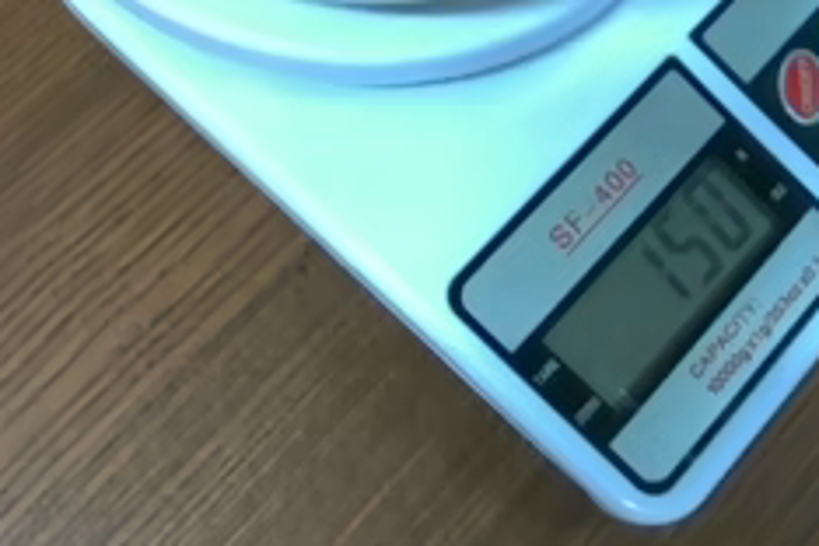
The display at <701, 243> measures 2.2 centimetres across.
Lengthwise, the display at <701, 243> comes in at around 5.1 centimetres.
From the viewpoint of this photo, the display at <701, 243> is 22.3 centimetres away.
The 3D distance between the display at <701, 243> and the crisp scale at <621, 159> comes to 2.3 centimetres.
